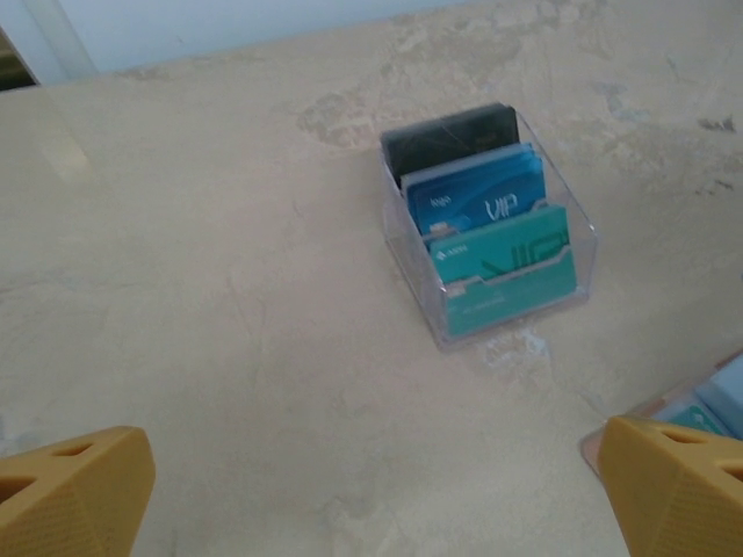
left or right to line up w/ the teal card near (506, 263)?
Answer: The teal card near (506, 263) lies to the gripper's right.
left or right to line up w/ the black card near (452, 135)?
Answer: The black card near (452, 135) lies to the gripper's right.
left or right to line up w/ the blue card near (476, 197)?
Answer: The blue card near (476, 197) lies to the gripper's right.
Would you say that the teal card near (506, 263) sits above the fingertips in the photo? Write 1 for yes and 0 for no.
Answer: 1.
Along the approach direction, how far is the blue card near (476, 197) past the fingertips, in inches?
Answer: The forward offset of the blue card near (476, 197) from the gripper's fingertips along the gripper's axis is 7.8 in.
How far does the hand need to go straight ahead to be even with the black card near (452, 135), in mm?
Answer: Only counting the approach direction, the black card near (452, 135) is forward of the fingertip plane by 221 mm.
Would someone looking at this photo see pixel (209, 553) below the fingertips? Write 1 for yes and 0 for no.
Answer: 1.
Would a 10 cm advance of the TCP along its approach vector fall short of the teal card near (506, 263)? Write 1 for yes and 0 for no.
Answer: 1
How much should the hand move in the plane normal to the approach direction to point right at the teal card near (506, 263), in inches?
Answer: To line the gripper up with the teal card near (506, 263) in its own frame, it should move 3.2 in right and 1.6 in down.
